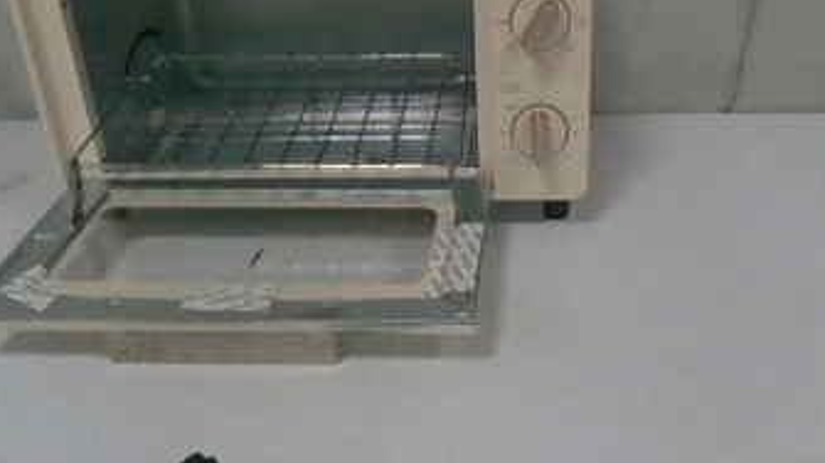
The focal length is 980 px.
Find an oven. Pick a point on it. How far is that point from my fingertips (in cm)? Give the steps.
Where the fingertips would meet: pixel (578, 461), depth ≈ 10.0 cm
Oven: pixel (294, 80), depth ≈ 76.4 cm
Ahead = object depth - fingertip depth = 76.4 - 10.0 = 66.4 cm
Right of the fingertips ≈ -16.9 cm
Down from the fingertips ≈ -14.8 cm
Straight-line distance = √(ahead² + right² + down²) = √(66.4² + (-16.9)² + (-14.8)²) = 70.1 cm
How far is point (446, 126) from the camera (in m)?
0.73
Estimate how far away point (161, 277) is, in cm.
58.4
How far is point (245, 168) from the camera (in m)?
0.65
